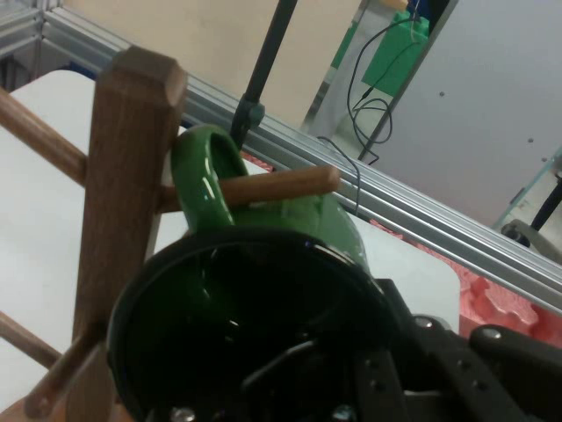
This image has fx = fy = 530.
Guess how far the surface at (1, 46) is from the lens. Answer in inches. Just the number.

31.3

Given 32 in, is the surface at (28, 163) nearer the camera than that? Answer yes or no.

Yes.

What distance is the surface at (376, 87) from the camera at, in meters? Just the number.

2.665

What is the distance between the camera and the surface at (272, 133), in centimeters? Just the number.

86.7

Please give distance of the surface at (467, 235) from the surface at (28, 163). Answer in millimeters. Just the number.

657

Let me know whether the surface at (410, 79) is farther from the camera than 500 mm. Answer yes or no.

Yes.

